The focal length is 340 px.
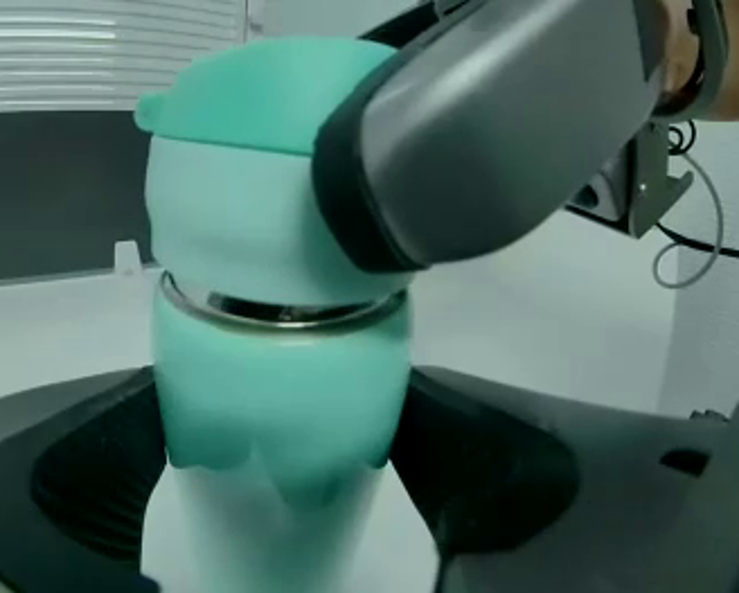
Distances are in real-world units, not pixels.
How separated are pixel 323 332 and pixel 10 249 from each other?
0.549 meters

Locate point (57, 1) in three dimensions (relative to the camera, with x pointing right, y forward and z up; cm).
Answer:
(-41.9, 22.2, 39.5)

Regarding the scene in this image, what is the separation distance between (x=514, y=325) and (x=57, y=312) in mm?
597

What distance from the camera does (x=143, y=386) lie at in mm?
70

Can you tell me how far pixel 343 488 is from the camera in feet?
0.268

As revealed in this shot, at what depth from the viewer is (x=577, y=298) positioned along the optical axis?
0.561 meters

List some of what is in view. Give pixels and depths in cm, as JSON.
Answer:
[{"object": "bottle", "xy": [278, 379], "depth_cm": 5.8}]

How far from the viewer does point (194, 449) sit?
71mm

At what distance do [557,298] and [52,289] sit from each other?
0.773 metres

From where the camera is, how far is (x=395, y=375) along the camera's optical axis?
7.4cm

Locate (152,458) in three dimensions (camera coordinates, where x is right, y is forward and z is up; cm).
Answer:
(-5.3, 7.8, -4.6)

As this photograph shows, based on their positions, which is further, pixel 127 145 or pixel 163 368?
pixel 127 145

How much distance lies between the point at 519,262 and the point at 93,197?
771 millimetres

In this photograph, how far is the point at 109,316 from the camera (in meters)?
0.345

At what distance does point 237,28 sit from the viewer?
426 mm

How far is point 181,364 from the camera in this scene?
60 mm

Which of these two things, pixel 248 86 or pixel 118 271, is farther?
pixel 118 271

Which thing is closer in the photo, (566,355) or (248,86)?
(248,86)
